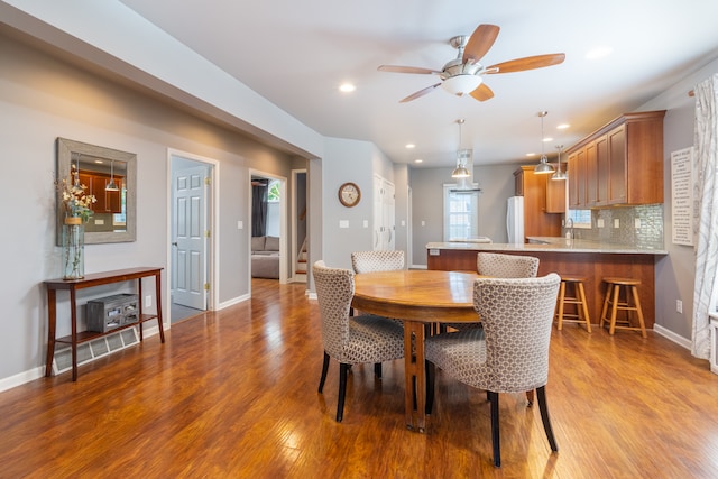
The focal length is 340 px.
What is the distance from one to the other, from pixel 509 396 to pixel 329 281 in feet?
4.84

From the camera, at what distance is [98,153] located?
9.93 ft

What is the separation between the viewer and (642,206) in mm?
3924

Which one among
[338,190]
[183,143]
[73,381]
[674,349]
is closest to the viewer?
[73,381]

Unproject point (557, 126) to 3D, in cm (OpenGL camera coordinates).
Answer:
(274, 157, -474)

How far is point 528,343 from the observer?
64.1 inches

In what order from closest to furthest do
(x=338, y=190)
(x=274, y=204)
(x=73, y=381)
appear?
(x=73, y=381) → (x=338, y=190) → (x=274, y=204)

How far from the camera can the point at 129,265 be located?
11.2 ft

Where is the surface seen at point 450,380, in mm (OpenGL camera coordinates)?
(673, -1041, -2523)

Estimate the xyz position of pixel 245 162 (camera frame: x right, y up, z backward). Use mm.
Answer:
(-1725, 1173, -5191)

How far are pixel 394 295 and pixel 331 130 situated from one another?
348 centimetres

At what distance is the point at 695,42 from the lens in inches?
100

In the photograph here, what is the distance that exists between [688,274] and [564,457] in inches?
102

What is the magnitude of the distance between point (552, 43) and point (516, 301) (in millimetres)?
2112

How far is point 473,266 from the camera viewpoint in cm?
439

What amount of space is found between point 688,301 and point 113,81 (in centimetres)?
566

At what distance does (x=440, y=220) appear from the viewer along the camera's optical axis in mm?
8320

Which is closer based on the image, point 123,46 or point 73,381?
point 123,46

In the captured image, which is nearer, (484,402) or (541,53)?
(484,402)

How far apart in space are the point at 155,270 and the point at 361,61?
272 cm

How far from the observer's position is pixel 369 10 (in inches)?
84.4

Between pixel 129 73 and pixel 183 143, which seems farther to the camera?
pixel 183 143

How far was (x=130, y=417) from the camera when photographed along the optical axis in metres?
2.06
